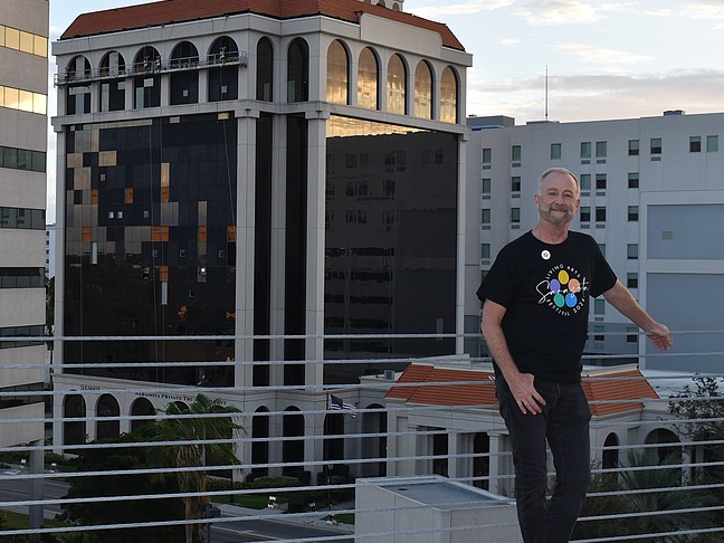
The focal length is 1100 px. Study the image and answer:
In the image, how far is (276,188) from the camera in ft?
179

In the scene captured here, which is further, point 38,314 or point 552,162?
point 552,162

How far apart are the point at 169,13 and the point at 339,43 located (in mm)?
8905

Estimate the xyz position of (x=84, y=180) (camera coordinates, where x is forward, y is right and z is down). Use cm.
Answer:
(5940, -1522, -500)

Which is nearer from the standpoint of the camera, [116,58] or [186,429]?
[186,429]

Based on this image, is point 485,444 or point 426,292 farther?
point 426,292

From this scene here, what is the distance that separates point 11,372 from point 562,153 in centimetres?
4741

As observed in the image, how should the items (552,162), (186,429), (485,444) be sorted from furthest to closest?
1. (552,162)
2. (485,444)
3. (186,429)

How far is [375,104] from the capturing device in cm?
5696

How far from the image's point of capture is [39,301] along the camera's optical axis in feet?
121

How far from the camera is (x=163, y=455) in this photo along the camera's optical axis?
30626 mm

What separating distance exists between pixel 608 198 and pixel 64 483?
40240 millimetres

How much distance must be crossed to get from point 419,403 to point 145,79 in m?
24.7

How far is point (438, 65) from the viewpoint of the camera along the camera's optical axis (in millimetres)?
60453

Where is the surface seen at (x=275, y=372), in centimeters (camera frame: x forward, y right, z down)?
(5449, -429, 502)

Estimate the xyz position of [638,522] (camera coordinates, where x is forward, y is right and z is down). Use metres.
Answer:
(16.14, 3.92, 3.57)

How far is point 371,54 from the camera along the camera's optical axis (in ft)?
185

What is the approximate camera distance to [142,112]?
185ft

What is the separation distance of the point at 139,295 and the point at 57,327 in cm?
601

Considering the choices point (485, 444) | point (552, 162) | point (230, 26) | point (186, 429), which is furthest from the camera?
point (552, 162)

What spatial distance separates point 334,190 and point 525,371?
5090 cm

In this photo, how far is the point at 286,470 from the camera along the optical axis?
5504 cm

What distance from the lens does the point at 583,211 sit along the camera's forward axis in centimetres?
7524
